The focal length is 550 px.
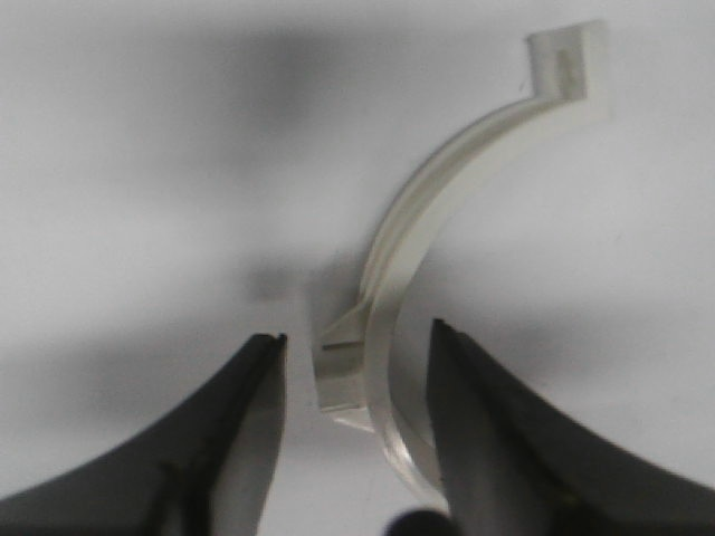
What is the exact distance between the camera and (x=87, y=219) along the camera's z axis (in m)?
0.132

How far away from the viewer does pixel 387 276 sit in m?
0.131

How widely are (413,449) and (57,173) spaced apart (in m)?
0.112

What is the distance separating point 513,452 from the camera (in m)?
0.077

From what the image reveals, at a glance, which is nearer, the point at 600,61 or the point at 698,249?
the point at 600,61

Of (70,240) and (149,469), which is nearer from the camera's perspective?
(149,469)

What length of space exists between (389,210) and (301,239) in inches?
0.96

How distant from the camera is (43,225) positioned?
0.130 meters

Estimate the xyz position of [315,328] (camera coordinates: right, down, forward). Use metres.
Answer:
(-0.012, 0.023, 0.149)

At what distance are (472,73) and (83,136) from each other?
97mm

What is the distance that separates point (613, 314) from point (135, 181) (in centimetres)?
14.2

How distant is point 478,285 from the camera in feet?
0.517

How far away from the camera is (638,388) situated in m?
0.177

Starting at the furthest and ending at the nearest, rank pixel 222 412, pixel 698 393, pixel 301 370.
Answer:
pixel 698 393
pixel 301 370
pixel 222 412

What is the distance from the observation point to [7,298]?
13.2cm

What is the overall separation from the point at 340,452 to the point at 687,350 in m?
0.116

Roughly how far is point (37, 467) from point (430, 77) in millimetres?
142

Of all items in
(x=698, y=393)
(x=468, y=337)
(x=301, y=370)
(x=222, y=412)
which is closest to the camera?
(x=222, y=412)

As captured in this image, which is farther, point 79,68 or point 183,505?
point 79,68

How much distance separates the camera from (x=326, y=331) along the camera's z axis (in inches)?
5.46

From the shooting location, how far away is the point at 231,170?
0.448 ft

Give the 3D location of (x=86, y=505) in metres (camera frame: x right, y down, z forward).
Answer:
(-0.030, 0.029, 0.060)

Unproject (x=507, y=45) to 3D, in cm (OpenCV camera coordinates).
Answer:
(3.9, -5.1, 14.3)
